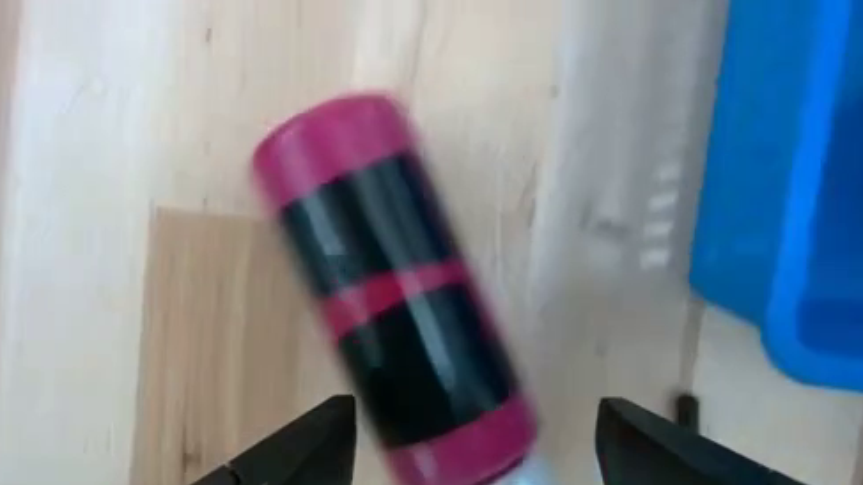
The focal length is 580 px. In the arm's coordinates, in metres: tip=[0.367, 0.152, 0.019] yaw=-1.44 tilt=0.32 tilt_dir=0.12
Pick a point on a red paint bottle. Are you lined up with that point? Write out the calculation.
Red paint bottle: pixel (396, 319)
Spot straight below the gripper: (480, 420)
Error right in the image ≈ -0.017 m
Error up in the image ≈ 0.018 m
Image right, in the arm's axes = (cos(yaw), sin(yaw)) = (cos(-1.44), sin(-1.44)) = (0.130, -0.991)
Image up, in the arm's axes = (-sin(yaw), cos(yaw)) = (0.991, 0.130)
Move = error right × image right + error up × image up = -0.017 × (0.130, -0.991) + 0.018 × (0.991, 0.130) = (0.016, 0.019) m
Goal = tip + move = (0.367, 0.152) + (0.016, 0.019) = (0.383, 0.171) m
Length of the move = √(0.016² + 0.019²) = 0.025 m
Lined up (within 0.02 m)? 0.025 ≥ 0.02, so no
